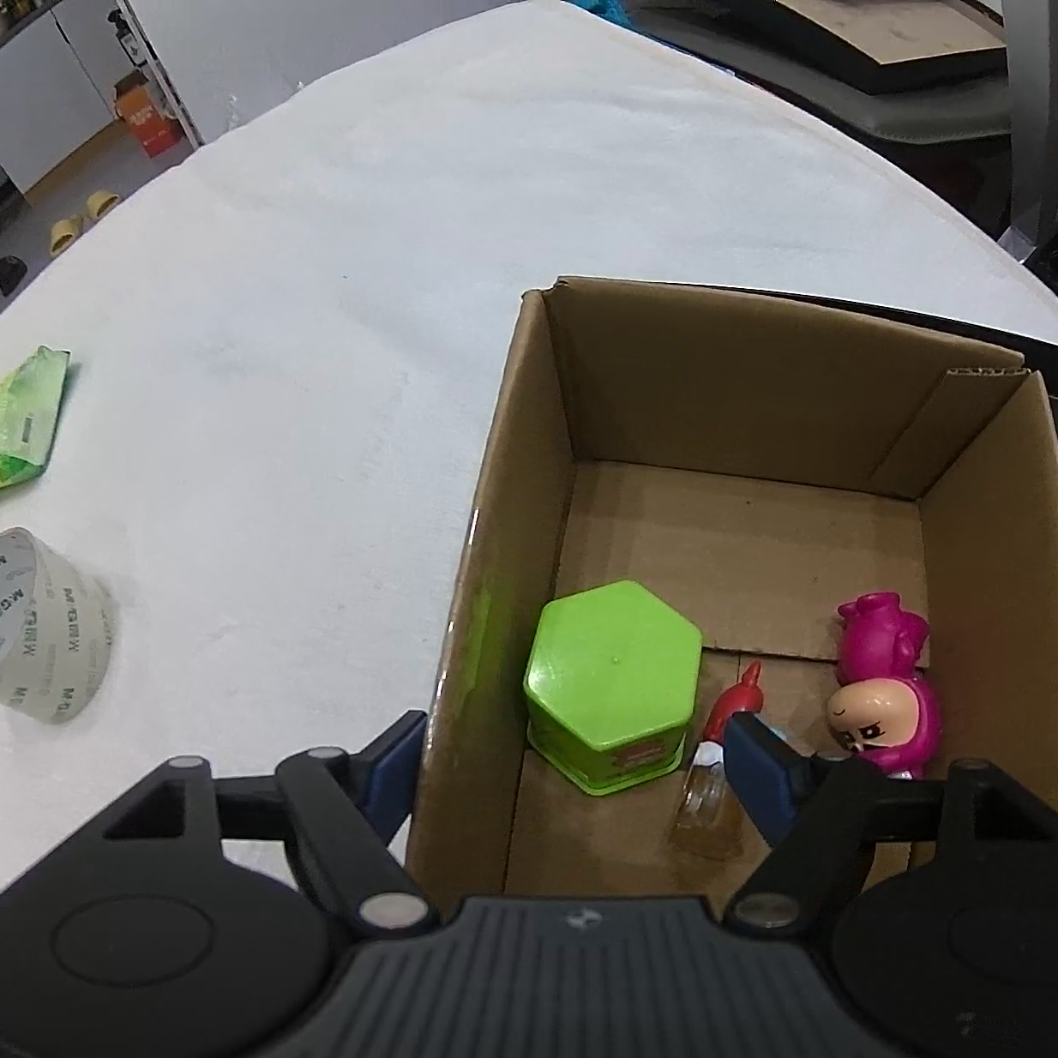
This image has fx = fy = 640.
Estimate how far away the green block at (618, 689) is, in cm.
17.3
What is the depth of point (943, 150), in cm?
39.4
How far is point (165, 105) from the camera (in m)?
1.196
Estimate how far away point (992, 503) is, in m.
0.168
